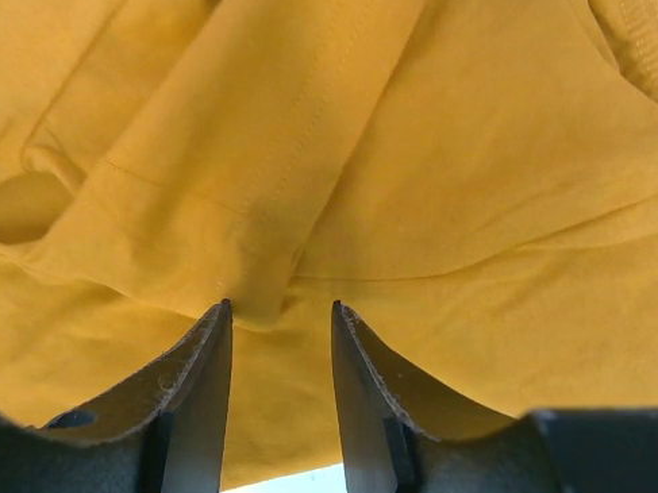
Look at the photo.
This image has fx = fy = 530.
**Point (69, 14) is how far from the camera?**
Around 0.153 m.

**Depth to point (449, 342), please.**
Roughly 0.163 m from the viewpoint.

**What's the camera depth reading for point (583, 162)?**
0.152 m.

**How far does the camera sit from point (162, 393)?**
It's about 0.084 m away.

